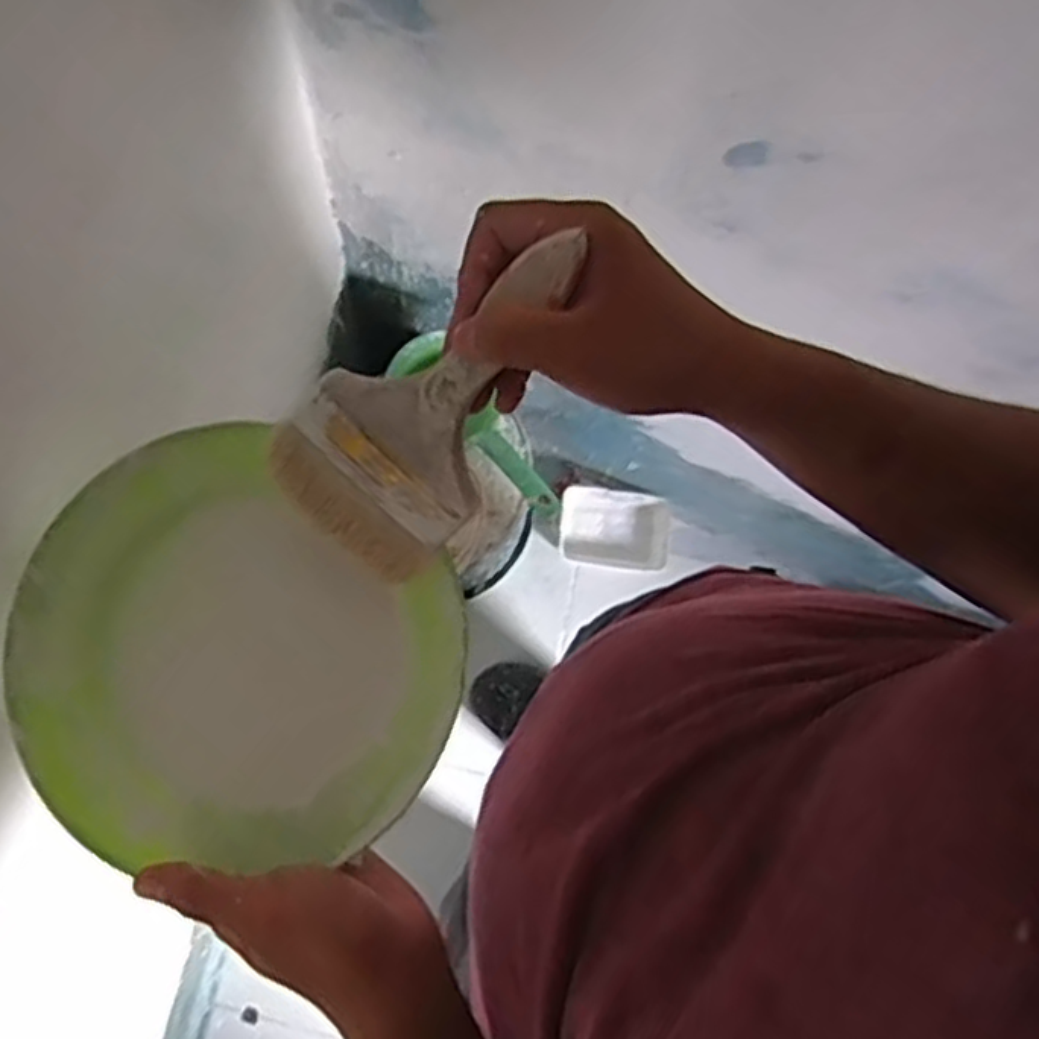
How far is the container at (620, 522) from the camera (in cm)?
146.7
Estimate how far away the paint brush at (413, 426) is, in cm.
40.7
